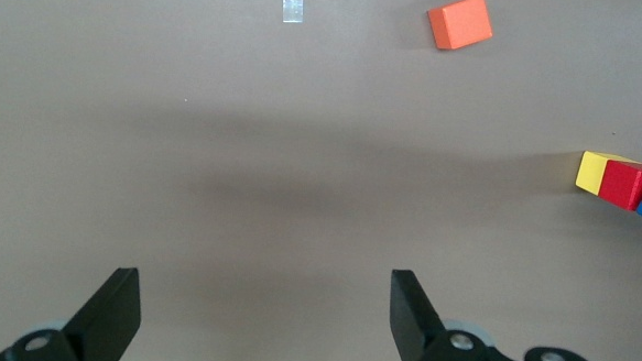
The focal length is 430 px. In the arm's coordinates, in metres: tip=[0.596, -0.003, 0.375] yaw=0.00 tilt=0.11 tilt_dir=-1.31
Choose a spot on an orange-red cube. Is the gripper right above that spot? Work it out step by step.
Orange-red cube: at (459, 22)
Where the gripper would land: (275, 108)
Error right in the image ~ 0.210 m
Error up in the image ~ 0.100 m
Image right, in the arm's axes = (cos(yaw), sin(yaw)) = (cos(0.00), sin(0.00)) = (1.000, 0.000)
Image up, in the arm's axes = (-sin(yaw), cos(yaw)) = (0.000, 1.000)
Move = error right * image right + error up * image up = 0.210 * (1.000, 0.000) + 0.100 * (0.000, 1.000) = (0.210, 0.100) m
Target = tip + move = (0.596, -0.003) + (0.210, 0.100) = (0.806, 0.097) m
Distance to move = sqrt(0.210**2 + 0.100**2) = 0.233 m
Lined up (within 0.02 m)? 0.233 >= 0.02, so no
